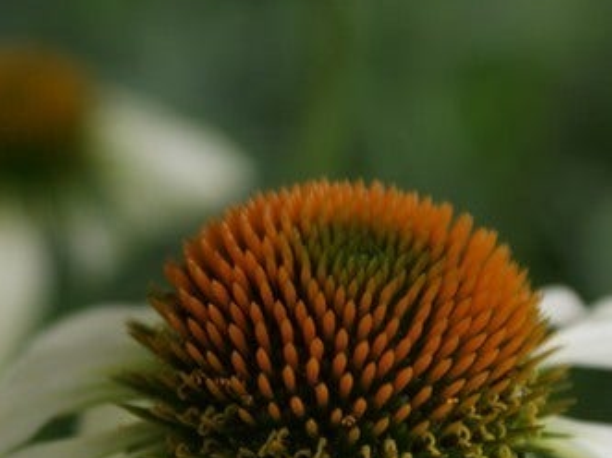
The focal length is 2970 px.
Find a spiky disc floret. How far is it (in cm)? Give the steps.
Position in the image: (346, 355)
Edge pixels: (135, 333), (535, 359)
Apparent span = sqrt((535 - 135)**2 + (359 - 333)**2) = 401 px
Actual span ~ 3.4 cm
Distance from the camera = focal length * actual span / apparent span = 2970 * 3.4 / 401 = 25.2 cm
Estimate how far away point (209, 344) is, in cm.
25.4
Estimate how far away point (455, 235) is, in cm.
26.0
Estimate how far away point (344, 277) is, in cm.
25.4
